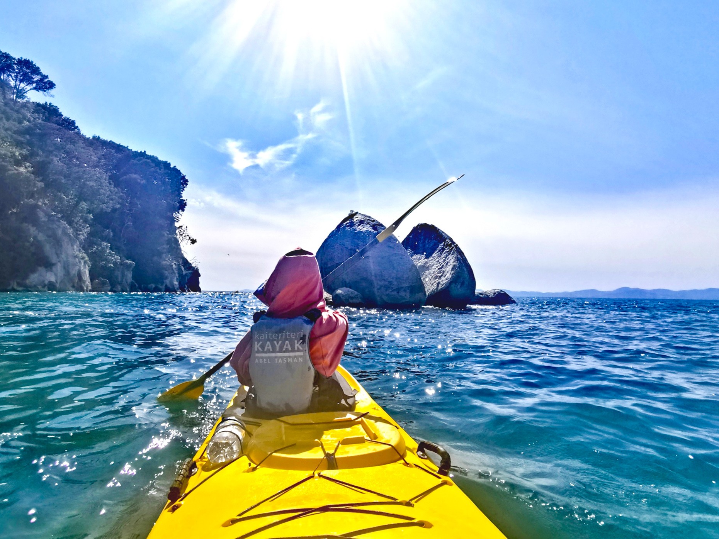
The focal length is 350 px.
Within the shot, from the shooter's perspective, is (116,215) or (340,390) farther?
(116,215)

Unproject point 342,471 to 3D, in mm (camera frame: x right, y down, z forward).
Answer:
(-122, 1511, 2591)

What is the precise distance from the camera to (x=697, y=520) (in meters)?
3.11

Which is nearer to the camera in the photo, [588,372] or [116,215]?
[588,372]

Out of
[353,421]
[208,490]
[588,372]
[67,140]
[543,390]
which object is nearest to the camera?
[208,490]

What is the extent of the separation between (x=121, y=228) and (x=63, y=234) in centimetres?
1896

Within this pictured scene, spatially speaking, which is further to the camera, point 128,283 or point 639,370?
point 128,283

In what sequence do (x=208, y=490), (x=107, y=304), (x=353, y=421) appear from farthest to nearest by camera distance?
(x=107, y=304) > (x=353, y=421) > (x=208, y=490)

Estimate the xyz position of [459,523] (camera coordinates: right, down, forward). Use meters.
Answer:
(0.61, 1.52, 2.04)

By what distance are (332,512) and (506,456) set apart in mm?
3252

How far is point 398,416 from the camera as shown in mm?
5748

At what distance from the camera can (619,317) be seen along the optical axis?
88.2ft

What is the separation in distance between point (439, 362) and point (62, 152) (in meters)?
51.8

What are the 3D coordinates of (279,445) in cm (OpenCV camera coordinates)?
(-65, 146, 290)

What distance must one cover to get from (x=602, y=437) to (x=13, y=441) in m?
7.70

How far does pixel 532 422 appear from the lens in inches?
211

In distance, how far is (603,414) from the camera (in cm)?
563

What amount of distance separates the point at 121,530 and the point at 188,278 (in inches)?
2998

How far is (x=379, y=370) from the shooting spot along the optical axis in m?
8.91

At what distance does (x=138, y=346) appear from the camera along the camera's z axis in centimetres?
1061

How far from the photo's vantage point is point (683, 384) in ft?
23.6

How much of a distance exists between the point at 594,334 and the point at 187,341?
17.4m

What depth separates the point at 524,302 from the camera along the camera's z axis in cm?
7337
